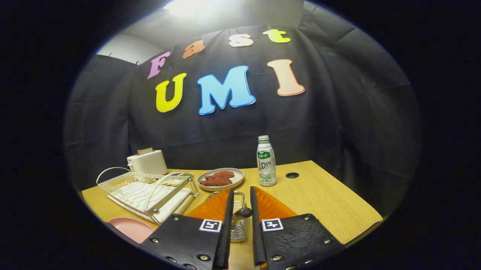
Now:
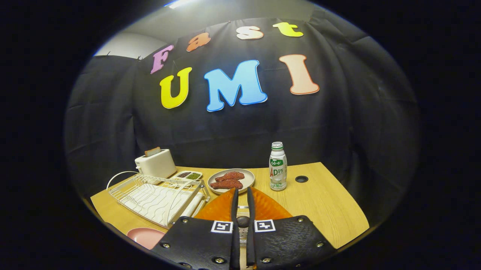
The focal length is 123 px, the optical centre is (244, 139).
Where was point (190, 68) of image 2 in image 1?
[184, 74]
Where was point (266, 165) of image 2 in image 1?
[257, 166]
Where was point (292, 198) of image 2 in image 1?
[283, 193]
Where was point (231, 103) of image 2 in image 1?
[222, 106]
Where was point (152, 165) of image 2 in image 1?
[143, 163]
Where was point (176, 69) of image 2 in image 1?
[171, 75]
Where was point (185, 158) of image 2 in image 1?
[177, 160]
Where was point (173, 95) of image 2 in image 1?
[167, 99]
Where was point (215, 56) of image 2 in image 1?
[208, 62]
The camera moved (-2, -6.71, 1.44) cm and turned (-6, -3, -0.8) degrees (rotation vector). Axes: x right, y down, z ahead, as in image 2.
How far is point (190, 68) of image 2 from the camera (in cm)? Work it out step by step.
Same point in image 1: (184, 74)
Lens distortion: too large to triangulate
Depth ≈ 64.9 cm
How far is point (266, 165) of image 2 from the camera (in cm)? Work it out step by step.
Same point in image 1: (257, 166)
Lens distortion: too large to triangulate
Depth ≈ 67.2 cm
